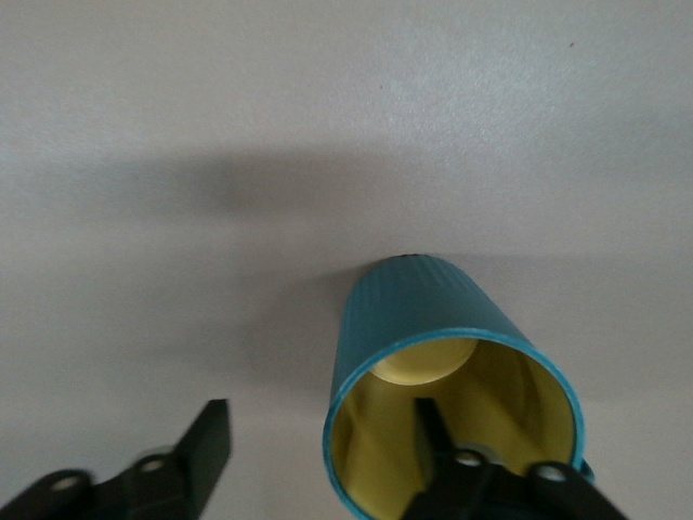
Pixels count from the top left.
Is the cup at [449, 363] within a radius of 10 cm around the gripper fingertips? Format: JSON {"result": true}
